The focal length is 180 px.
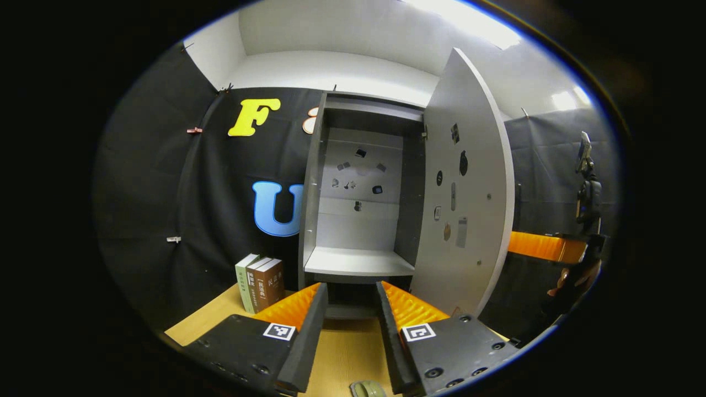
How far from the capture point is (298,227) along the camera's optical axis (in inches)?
34.12

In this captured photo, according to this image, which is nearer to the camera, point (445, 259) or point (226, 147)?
point (445, 259)

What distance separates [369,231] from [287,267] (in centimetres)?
49.7

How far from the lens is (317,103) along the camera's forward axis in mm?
909

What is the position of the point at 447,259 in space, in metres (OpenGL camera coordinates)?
(0.219, -0.153, -0.344)

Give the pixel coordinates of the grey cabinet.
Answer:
(310, 193)

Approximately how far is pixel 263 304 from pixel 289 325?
572 mm

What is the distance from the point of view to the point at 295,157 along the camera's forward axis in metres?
0.88

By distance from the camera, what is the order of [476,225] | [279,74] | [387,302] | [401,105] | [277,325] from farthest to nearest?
[279,74] → [401,105] → [476,225] → [387,302] → [277,325]

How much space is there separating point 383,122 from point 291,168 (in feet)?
1.75

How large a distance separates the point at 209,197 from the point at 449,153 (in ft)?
3.65

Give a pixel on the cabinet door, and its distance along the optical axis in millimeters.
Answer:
(466,187), 314 millimeters

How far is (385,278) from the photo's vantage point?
0.71 metres

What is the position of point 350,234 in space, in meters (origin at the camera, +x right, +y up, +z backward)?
(-0.006, -0.170, -0.769)

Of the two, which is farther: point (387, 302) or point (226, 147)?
point (226, 147)

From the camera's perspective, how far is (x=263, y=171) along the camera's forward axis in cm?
83.7

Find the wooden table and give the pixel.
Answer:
[345, 353]

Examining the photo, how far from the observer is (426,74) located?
104.2 centimetres

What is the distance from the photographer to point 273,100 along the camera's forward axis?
0.83 meters

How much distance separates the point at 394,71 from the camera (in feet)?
3.33
